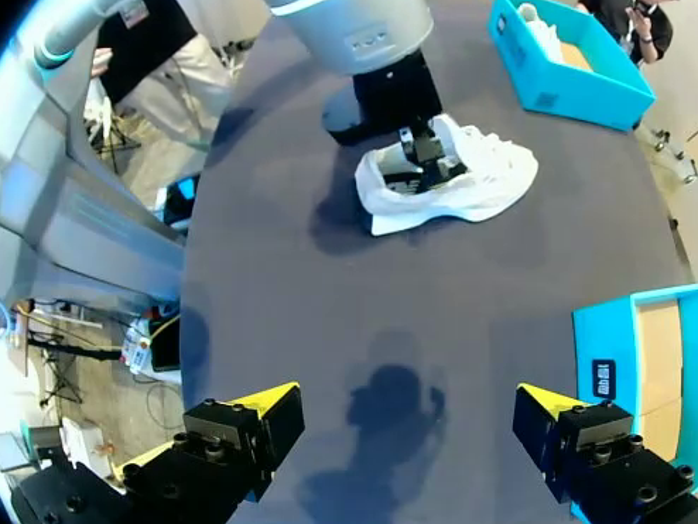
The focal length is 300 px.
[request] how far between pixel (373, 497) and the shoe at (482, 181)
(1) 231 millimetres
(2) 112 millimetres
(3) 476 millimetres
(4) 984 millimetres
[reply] (3) 476 millimetres
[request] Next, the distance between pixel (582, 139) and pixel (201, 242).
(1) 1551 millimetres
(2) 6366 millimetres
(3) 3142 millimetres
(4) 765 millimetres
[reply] (4) 765 millimetres
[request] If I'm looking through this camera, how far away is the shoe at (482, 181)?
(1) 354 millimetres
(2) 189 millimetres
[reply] (1) 354 millimetres
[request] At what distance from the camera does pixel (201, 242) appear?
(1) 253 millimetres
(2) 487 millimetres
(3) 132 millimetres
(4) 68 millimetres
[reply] (2) 487 millimetres
